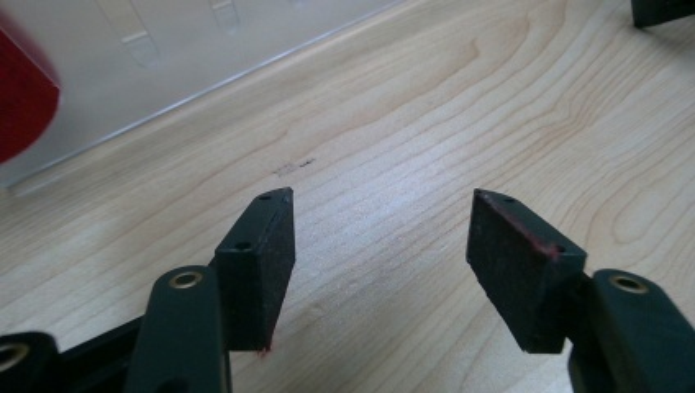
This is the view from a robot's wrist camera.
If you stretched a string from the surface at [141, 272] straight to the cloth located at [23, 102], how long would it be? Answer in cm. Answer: 7.1
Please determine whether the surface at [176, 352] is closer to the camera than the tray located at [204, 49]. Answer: Yep.
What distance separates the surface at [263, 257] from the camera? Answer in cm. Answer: 7.2
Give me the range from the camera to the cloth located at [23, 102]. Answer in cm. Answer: 12.1
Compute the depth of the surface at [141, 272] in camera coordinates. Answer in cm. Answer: 12.9
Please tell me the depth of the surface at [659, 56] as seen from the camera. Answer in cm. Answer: 21.8
